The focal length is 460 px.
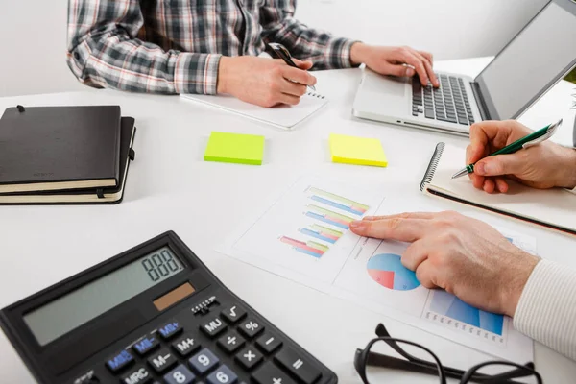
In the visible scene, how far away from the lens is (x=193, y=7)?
1.12m

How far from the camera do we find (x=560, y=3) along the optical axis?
1083 millimetres

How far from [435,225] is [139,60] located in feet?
2.34

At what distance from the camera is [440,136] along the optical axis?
94cm

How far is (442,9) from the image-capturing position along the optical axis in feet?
8.52

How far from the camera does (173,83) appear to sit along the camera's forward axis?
968 mm

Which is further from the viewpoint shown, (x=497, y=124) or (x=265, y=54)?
(x=265, y=54)

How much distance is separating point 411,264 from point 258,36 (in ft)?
3.14

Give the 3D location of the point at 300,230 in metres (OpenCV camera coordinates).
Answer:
(0.02, 0.05, 0.63)

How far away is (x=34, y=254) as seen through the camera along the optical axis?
1.86ft

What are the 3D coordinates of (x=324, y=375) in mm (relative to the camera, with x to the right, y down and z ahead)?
(33, 164, 414)

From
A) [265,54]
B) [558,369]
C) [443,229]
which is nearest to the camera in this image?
[558,369]

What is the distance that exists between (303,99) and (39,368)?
746 millimetres

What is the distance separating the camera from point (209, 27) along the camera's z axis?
1.17 metres

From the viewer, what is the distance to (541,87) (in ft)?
2.97

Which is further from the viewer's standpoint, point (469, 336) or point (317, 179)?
point (317, 179)

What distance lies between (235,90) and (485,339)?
673 millimetres

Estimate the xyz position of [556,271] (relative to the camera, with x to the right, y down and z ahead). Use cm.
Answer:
(31, 9, 54)

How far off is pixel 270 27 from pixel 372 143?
2.25ft

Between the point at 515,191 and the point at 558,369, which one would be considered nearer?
the point at 558,369

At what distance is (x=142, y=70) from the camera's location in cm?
97

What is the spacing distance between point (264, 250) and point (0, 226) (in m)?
0.35

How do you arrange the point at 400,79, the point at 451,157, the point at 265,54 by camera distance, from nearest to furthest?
the point at 451,157
the point at 400,79
the point at 265,54
